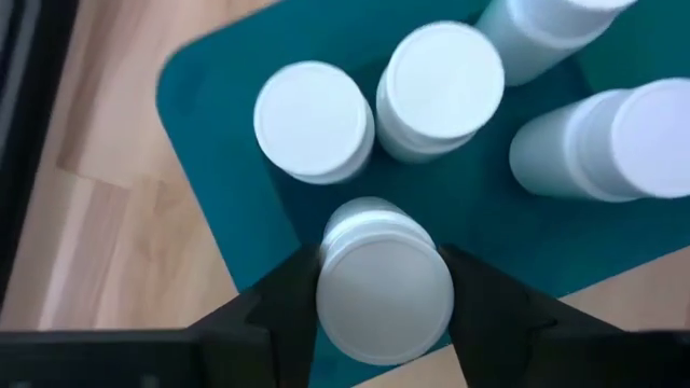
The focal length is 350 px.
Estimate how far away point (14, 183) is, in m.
0.184
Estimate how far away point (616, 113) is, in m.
0.105
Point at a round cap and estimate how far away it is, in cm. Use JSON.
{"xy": [444, 73], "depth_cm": 10.5}
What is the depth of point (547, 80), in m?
0.174
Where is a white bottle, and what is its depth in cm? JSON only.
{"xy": [602, 151], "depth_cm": 10.8}
